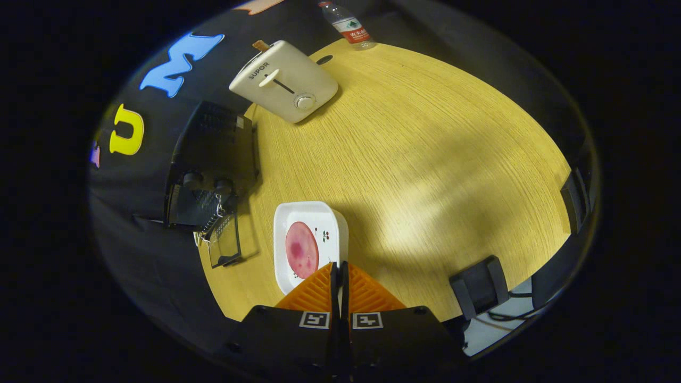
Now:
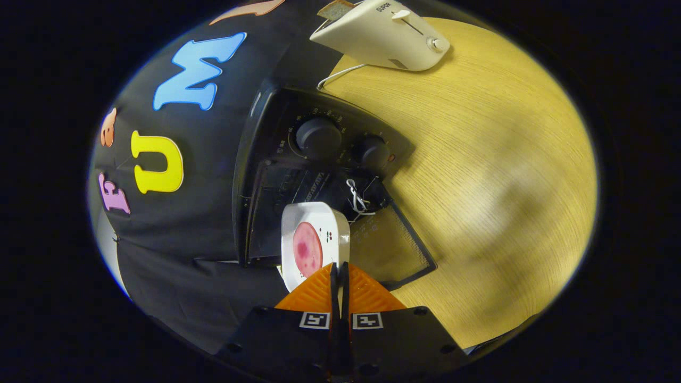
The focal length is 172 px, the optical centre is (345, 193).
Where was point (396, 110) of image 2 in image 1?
[255, 148]
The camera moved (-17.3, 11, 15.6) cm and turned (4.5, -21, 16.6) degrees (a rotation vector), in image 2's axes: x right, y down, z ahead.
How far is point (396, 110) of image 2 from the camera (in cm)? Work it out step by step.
Same point in image 1: (255, 148)
Lens distortion: too large to triangulate
Estimated depth ≈ 24.1 cm
